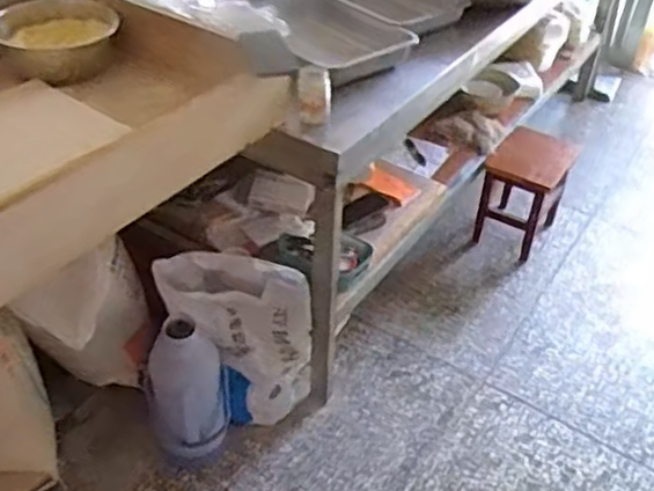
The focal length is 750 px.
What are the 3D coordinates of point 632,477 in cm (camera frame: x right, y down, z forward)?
(75.3, 57.2, 184.2)

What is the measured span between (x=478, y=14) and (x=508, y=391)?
1.010 m

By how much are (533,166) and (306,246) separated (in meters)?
0.925

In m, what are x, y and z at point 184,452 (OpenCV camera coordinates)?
(-0.326, 0.473, 1.704)

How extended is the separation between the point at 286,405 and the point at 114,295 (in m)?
0.506

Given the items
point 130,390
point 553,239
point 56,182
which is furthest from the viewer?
point 553,239

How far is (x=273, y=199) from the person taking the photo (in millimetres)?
1899

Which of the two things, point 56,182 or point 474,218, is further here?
point 474,218

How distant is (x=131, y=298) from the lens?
6.042 feet

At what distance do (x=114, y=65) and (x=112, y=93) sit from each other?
11.1 centimetres

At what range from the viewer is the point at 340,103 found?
1618 mm

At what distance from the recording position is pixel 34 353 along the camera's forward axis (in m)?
1.560

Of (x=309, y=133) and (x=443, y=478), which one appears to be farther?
(x=443, y=478)

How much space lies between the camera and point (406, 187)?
2.100 meters

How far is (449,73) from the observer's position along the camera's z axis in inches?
69.62

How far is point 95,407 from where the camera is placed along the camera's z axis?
187.2 centimetres

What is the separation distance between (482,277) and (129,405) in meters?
1.159

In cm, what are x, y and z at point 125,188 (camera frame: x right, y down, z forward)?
(-32.1, -9.1, 118.5)

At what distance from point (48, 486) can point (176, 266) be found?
0.559m

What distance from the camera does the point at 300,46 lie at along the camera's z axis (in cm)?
183.3

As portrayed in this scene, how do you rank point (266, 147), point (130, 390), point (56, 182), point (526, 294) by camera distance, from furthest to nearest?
point (526, 294) > point (130, 390) > point (266, 147) > point (56, 182)

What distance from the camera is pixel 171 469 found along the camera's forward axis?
171.3 cm

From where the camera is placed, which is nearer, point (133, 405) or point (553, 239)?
point (133, 405)
